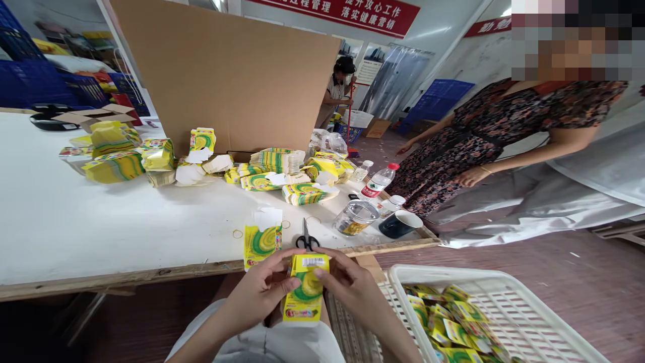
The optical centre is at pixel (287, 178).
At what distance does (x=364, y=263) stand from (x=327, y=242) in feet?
0.38

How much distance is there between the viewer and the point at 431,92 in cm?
373.9

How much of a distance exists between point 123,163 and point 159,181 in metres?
0.16

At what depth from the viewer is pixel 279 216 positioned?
1.375ft

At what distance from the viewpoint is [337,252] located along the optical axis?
25.3 centimetres

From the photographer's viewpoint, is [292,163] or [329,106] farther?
[329,106]

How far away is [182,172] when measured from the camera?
0.54m

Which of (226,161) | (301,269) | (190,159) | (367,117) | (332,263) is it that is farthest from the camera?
(367,117)

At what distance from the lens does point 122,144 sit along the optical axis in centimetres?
58.6

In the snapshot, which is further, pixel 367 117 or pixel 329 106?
pixel 367 117

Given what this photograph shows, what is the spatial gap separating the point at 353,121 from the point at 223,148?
294.7 cm

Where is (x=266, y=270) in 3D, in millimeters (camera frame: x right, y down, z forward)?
(-30, 171, 220)

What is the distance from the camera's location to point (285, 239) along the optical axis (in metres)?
0.45

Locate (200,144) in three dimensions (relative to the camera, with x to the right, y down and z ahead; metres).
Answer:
(-0.311, -0.162, 0.557)

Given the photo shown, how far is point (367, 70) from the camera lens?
148.98 inches

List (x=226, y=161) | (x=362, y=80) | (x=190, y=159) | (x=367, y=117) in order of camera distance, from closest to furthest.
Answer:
(x=190, y=159) → (x=226, y=161) → (x=367, y=117) → (x=362, y=80)

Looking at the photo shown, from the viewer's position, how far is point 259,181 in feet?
1.85

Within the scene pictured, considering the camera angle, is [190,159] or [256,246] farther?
[190,159]

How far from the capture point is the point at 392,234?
0.50 m

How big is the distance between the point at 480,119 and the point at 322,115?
1.55 meters

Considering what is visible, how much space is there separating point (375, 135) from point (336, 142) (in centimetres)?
340.0

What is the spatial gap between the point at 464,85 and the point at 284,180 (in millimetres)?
5330

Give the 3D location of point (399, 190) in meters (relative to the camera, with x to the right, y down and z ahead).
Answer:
(0.766, 0.109, 1.076)
